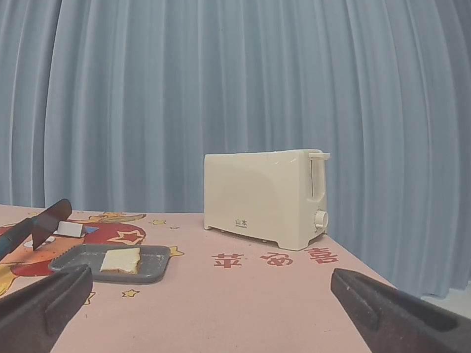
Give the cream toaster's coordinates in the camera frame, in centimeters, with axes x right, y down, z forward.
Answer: (8.9, 8.7, 42.2)
